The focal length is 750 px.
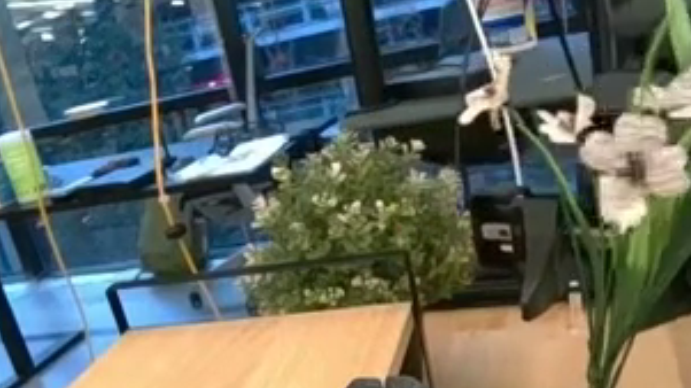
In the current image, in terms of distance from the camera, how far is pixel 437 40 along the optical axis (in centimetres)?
340.8

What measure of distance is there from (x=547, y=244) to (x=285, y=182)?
0.740 feet

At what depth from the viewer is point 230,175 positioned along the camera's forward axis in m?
2.25

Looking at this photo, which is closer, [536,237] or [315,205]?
[536,237]

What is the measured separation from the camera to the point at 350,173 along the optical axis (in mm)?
566

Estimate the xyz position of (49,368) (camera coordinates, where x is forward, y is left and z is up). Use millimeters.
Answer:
(3248, 1349, -791)

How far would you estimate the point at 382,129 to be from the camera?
47.70 inches

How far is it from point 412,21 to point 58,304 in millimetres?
2254

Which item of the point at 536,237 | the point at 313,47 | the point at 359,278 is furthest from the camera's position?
the point at 313,47

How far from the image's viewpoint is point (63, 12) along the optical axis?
3.94 metres

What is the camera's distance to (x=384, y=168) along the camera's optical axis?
56.9cm

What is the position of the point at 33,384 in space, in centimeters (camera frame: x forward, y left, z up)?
(312.7, 137.5, -83.5)

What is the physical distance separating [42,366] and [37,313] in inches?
22.18

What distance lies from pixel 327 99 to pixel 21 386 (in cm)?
194.9

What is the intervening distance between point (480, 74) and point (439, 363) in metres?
0.67

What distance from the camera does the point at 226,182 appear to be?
225.0 centimetres

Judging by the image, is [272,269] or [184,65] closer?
[272,269]

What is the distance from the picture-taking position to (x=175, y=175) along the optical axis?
93.40 inches

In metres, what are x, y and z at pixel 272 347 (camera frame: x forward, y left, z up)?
(0.429, 0.044, -0.091)

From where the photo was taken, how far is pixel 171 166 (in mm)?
2563

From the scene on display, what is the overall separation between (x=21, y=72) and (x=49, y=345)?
5.165 feet

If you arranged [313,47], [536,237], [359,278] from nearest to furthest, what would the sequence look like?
[536,237] → [359,278] → [313,47]

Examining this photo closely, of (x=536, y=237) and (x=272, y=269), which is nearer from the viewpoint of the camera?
(x=536, y=237)
